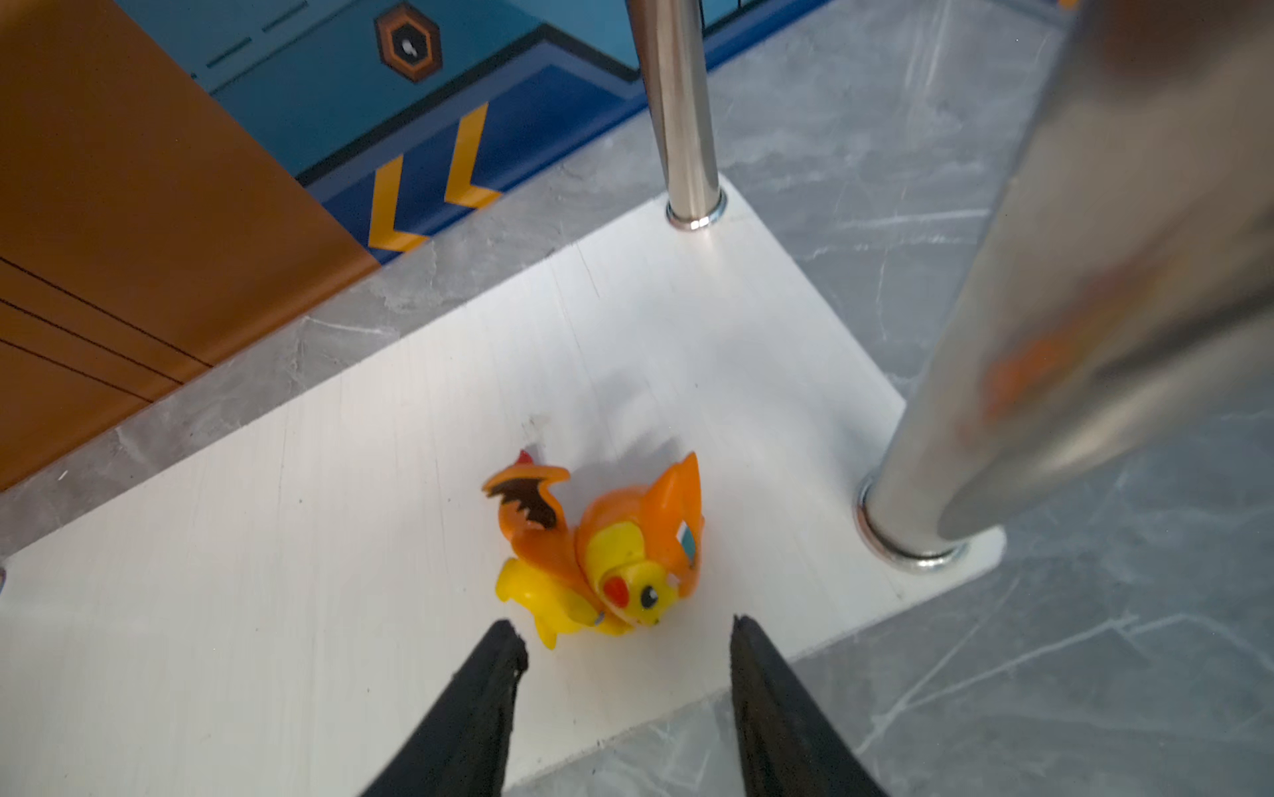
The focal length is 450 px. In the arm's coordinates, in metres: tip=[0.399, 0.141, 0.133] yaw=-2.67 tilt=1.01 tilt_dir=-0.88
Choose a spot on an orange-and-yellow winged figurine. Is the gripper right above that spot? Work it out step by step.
Orange-and-yellow winged figurine: pixel (606, 552)
Going straight down, the gripper lands at: (677, 644)
Error right in the image ≈ -0.010 m
Error up in the image ≈ 0.021 m
Image right, in the arm's axes = (cos(yaw), sin(yaw)) = (cos(-2.67), sin(-2.67)) = (-0.891, -0.454)
Image up, in the arm's axes = (-sin(yaw), cos(yaw)) = (0.454, -0.891)
Move = error right × image right + error up × image up = -0.010 × (-0.891, -0.454) + 0.021 × (0.454, -0.891) = (0.018, -0.014) m
New position = tip + move = (0.399, 0.141) + (0.018, -0.014) = (0.417, 0.127) m
Distance to move = √(0.018² + (-0.014)²) = 0.023 m
Lined up (within 0.02 m)? 0.023 ≥ 0.02, so no
